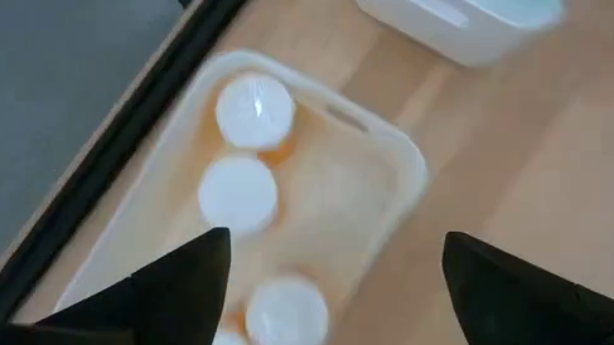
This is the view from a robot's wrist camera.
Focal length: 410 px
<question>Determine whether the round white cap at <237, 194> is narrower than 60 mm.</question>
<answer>yes</answer>
